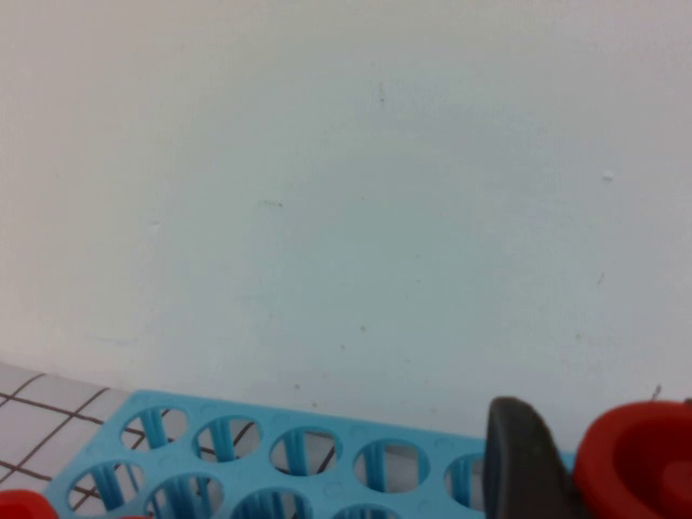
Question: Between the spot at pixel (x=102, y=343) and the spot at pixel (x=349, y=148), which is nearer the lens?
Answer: the spot at pixel (x=349, y=148)

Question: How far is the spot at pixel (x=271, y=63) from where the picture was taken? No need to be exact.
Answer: 0.26 m

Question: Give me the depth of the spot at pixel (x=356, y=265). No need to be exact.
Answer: 0.30 m

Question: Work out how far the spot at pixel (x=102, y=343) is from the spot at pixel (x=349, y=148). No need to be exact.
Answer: 0.21 m

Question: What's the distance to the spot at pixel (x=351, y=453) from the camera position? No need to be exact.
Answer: 0.25 m

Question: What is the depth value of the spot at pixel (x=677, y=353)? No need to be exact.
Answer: 0.26 m

